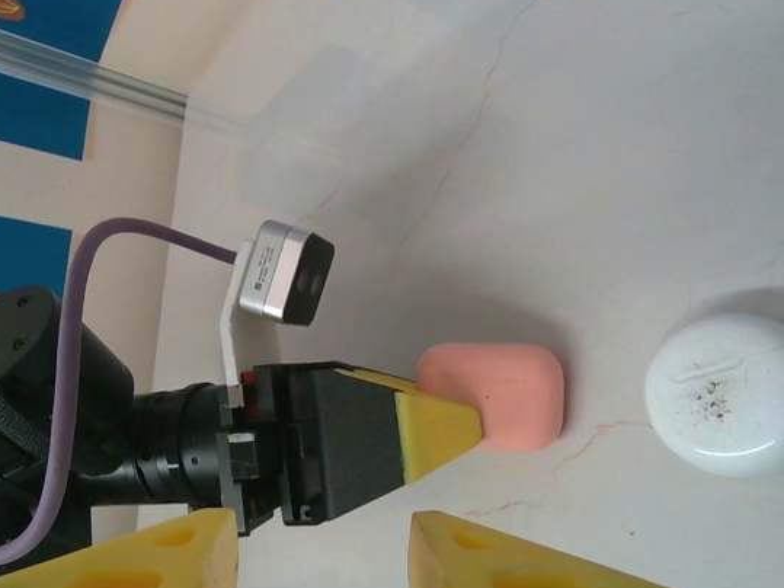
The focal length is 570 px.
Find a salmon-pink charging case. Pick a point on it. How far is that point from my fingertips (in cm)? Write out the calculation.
Where the fingertips would meet: pixel (323, 535), depth: about 9.4 cm
Salmon-pink charging case: pixel (514, 382), depth: about 22.5 cm
Forward = object depth - fingertip depth = 22.5 - 9.4 = 13.1 cm
Right of the fingertips: about 7.8 cm
Down from the fingertips: about -1.3 cm
Total distance = sqrt(forward^2 + right^2 + down^2) = sqrt(13.1^2 + 7.8^2 + (-1.3)^2) = 15.3 cm
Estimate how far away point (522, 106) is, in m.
0.279
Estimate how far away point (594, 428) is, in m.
0.224
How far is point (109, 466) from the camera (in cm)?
26.6
